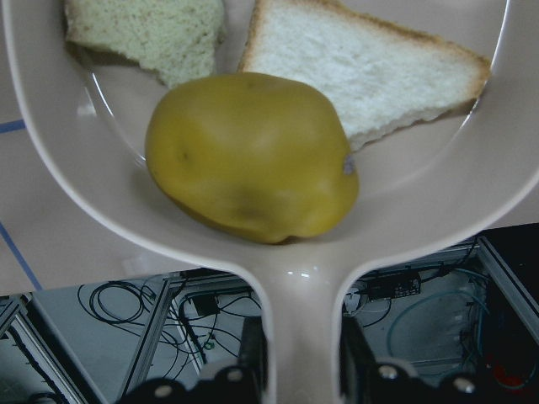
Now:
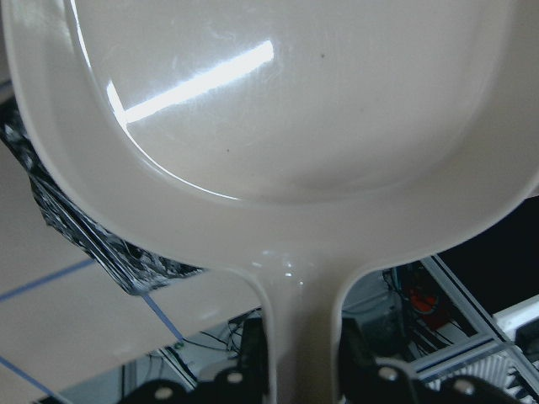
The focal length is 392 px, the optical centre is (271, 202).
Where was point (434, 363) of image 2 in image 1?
out of view
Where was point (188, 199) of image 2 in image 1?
out of view
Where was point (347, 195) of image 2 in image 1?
out of view
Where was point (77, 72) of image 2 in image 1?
out of view
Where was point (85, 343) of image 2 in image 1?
[92, 231]
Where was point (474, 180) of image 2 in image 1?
out of view
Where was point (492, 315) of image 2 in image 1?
out of view
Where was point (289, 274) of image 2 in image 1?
moved
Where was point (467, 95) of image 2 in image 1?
out of view
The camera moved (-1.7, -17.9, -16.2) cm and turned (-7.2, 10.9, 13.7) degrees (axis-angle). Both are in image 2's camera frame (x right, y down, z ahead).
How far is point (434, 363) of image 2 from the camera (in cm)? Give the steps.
Match in image 1: out of view, so can't triangulate
Estimated depth ≈ 109.7 cm
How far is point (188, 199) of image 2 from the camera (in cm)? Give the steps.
Match in image 1: out of view, so can't triangulate
Estimated depth ≈ 19.2 cm
